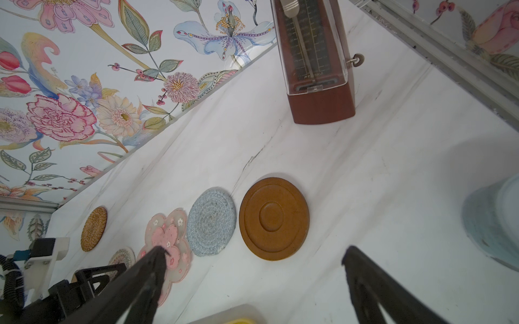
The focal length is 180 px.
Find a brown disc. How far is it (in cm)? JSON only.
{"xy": [274, 215], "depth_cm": 26.8}
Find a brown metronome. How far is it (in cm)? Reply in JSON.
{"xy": [316, 61], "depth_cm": 21.9}
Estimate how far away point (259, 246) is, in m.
0.260
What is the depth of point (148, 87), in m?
0.462
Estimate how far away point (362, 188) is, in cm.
23.3
